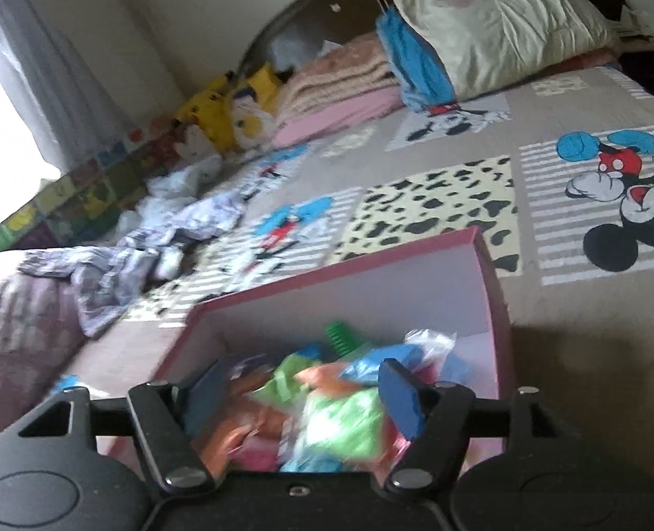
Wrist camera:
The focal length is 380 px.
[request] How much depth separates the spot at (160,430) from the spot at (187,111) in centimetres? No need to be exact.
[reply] The spot at (187,111) is farther by 168 centimeters.
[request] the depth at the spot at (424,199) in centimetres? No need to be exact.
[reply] Roughly 55 centimeters.
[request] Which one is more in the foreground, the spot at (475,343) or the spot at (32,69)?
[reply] The spot at (475,343) is nearer the lens.
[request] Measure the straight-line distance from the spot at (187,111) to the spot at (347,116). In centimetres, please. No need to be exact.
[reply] It's about 102 centimeters.
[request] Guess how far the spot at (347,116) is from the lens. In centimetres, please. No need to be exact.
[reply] Maybe 115 centimeters.
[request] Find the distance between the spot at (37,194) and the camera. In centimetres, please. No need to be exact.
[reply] 113 centimeters.
